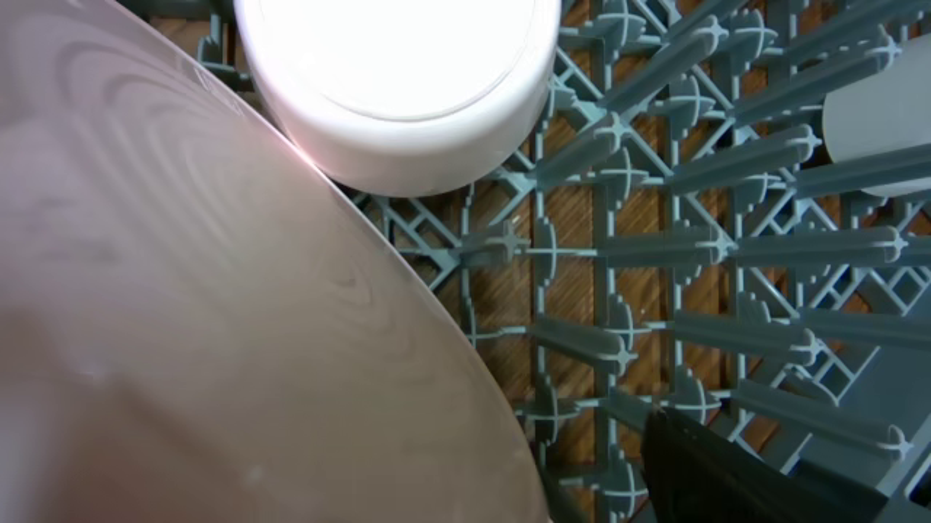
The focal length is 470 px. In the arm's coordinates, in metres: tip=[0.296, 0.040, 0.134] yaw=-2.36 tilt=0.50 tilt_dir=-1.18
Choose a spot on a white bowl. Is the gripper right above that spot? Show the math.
White bowl: at (402, 80)
Going straight down, the gripper lands at: (403, 340)
Gap right in the picture ≈ -0.010 m
Gap up in the picture ≈ 0.087 m
Picture right, in the arm's axes = (cos(yaw), sin(yaw)) = (cos(-2.36), sin(-2.36)) = (-0.710, -0.704)
Picture up, in the arm's axes = (-sin(yaw), cos(yaw)) = (0.704, -0.710)
Move = gap right × picture right + gap up × picture up = -0.010 × (-0.710, -0.704) + 0.087 × (0.704, -0.710) = (0.068, -0.055) m
New position = tip + move = (0.296, 0.040) + (0.068, -0.055) = (0.364, -0.015) m
Length of the move = √(0.068² + (-0.055)²) = 0.087 m
Lined up (within 0.02 m)? 0.087 ≥ 0.02, so no
